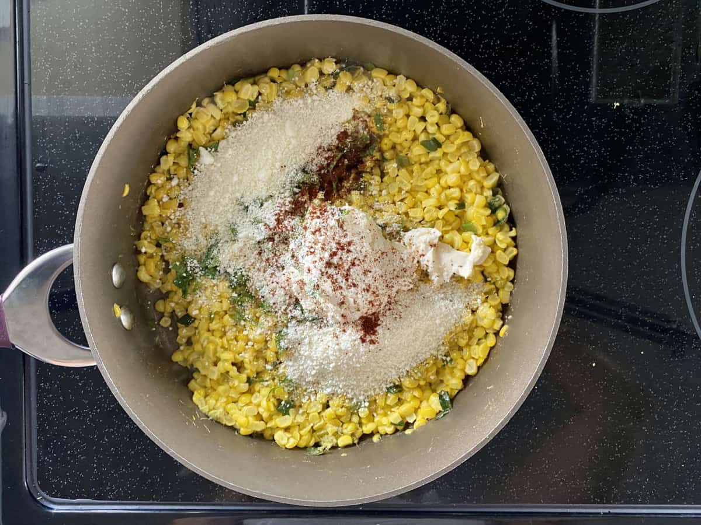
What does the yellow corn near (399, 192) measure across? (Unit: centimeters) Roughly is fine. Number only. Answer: 24
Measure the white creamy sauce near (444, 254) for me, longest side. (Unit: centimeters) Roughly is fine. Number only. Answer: 5
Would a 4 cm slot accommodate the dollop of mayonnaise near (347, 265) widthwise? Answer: No
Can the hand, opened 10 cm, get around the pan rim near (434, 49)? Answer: No
